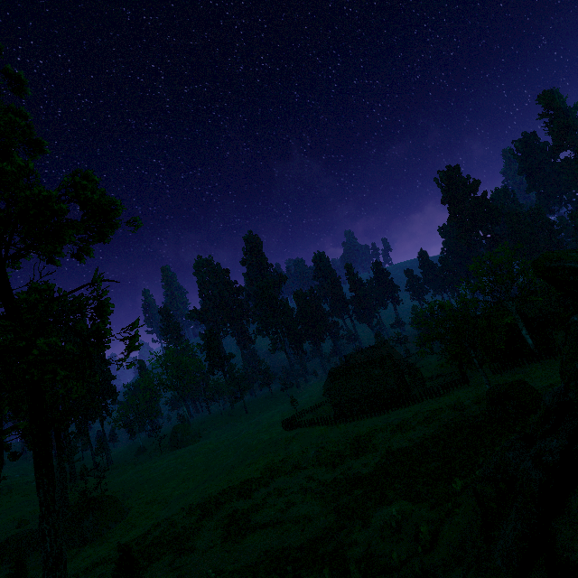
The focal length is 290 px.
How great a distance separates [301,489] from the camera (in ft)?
82.7

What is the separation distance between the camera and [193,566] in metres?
18.7

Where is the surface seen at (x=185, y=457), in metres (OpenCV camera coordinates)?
(-19.83, 32.29, 55.41)

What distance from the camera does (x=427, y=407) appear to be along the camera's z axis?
35.2 metres

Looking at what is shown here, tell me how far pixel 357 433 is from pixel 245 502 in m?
15.2

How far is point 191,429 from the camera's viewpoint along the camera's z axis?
233 ft

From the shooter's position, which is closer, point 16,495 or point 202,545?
point 202,545

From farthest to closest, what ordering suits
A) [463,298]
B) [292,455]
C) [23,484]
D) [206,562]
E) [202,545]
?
[23,484]
[292,455]
[463,298]
[202,545]
[206,562]

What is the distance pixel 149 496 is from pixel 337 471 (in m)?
28.8

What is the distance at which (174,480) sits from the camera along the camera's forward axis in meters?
42.9

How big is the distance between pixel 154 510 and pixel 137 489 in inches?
541

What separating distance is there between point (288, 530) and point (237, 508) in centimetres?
973

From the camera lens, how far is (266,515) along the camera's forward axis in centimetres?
2247

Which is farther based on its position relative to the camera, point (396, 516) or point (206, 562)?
point (206, 562)

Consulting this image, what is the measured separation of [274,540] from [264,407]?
6350 centimetres

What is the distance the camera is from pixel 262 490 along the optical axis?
28359mm

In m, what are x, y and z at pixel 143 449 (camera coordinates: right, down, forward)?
(-35.71, 39.24, 70.75)

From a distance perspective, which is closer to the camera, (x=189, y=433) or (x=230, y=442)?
(x=230, y=442)

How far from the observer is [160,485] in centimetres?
4291

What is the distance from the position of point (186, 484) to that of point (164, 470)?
14.4 metres

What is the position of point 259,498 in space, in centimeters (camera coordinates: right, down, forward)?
(-272, 1935, 2675)

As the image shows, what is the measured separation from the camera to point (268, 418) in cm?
6775

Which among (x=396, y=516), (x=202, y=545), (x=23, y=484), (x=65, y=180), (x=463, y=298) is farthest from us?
(x=23, y=484)
